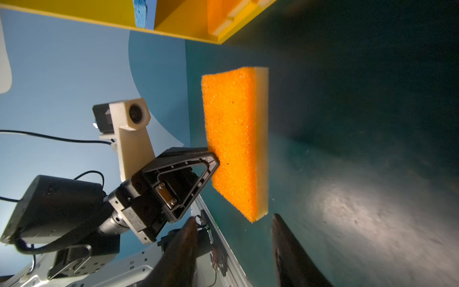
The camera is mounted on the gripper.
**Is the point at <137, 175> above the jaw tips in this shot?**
Yes.

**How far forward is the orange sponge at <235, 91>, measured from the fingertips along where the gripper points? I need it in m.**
That'd be 0.056 meters.

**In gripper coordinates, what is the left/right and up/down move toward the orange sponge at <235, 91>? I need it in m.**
You'd move 0.005 meters to the right and 0.060 meters up.

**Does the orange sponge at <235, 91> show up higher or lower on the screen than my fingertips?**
The orange sponge at <235, 91> is higher in the frame.

